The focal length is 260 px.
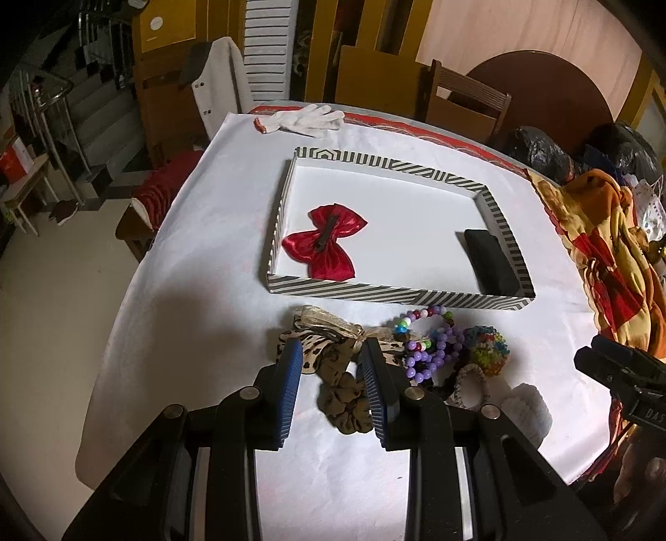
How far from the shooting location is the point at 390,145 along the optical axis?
45.5 cm

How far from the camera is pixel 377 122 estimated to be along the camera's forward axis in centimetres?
51.3

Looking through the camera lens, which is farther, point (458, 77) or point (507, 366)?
point (458, 77)

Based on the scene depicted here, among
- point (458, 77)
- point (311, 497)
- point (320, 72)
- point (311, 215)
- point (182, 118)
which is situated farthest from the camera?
point (320, 72)

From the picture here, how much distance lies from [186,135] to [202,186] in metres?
0.772

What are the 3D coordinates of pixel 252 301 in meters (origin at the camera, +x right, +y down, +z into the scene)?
(-0.081, 0.022, 0.246)

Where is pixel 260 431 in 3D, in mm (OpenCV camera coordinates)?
(-22, 46, 65)

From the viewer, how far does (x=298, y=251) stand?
0.272m

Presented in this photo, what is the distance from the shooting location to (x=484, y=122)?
79.3 cm

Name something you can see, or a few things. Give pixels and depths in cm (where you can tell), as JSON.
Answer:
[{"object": "white glove", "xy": [301, 120], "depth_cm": 44.9}, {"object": "striped shallow box", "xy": [386, 292], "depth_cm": 24.3}, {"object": "black band", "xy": [490, 259]}, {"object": "leopard scrunchie", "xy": [339, 376], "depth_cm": 20.5}, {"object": "red bow", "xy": [324, 240], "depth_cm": 27.5}]

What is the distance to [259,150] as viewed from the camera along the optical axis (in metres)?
0.386

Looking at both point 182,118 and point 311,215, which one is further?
point 182,118

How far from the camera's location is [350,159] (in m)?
0.357

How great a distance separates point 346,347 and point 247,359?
0.091 m

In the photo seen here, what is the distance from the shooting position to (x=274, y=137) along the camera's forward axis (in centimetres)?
41.6

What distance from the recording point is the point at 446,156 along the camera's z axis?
478 millimetres

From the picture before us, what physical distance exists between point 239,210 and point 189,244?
0.259 ft

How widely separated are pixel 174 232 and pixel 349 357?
25.7 cm
